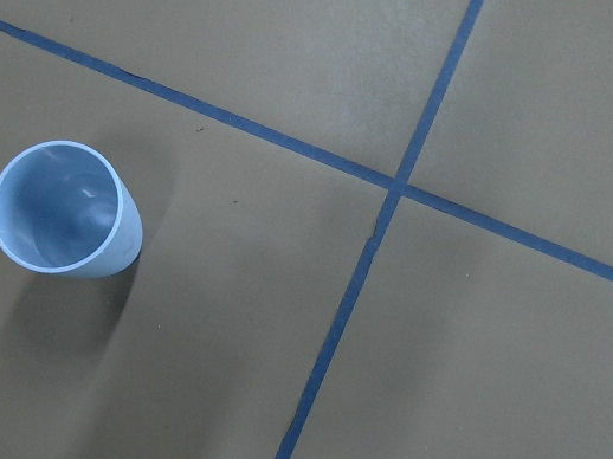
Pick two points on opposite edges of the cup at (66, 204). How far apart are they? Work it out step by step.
Real size ≈ 8.0 cm
Endpoints: (66, 141), (66, 276)
Apparent size = 276 − 141 = 135 px
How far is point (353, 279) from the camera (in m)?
0.411
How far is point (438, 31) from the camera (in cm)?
43.3
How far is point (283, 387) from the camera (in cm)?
40.3
